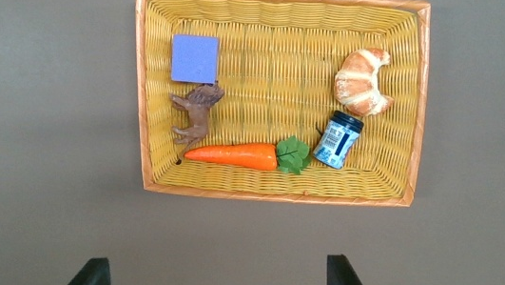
- How broad is the purple cube @ [196, 57]?
- Approximately 6.1 centimetres
- Compute the norm of the vector from the purple cube @ [196, 57] to the yellow basket @ [281, 1].
- Approximately 13.3 centimetres
